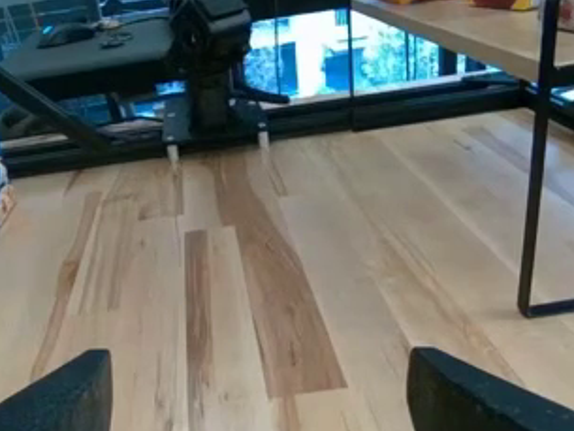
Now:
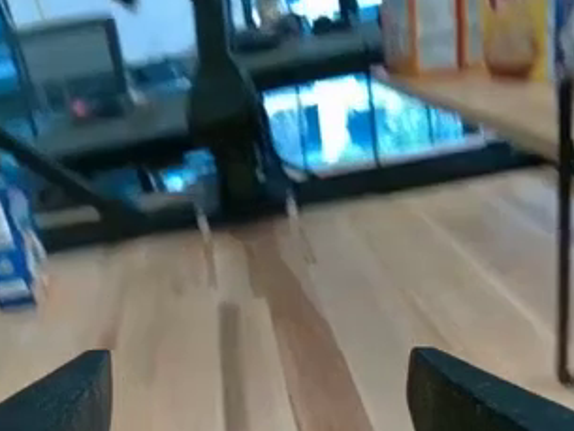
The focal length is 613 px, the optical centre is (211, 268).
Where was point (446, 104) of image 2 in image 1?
[426, 30]
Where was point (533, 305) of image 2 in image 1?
[500, 242]
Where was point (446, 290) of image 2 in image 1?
[415, 224]
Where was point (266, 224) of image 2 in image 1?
[237, 155]
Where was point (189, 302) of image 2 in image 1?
[155, 228]
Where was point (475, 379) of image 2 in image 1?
on the gripper
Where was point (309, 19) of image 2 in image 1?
out of view
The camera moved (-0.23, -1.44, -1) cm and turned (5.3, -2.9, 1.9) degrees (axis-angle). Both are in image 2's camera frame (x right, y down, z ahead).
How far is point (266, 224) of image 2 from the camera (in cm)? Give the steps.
Match in image 1: (237, 155)
Lens distortion: small
Without the rotation = (237, 155) rotated by (-5.3, 2.9, -1.9) degrees = (265, 211)
Shift in y = 211 − 224 = -13 px
Pixels from centre = 211 − 268 = -57 px
Depth = (focal length × move down − pixels from centre × move ahead) / shift = (613 × (-1.44) − (-57) × (-1)) / (-13) = (-882.72 − 57) / (-13) = -939.72 / (-13) = 72.3 cm
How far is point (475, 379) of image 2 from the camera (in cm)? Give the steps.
Match in image 1: it moves with the camera, so can't triangulate
Depth by eye ≈ 8.9 cm
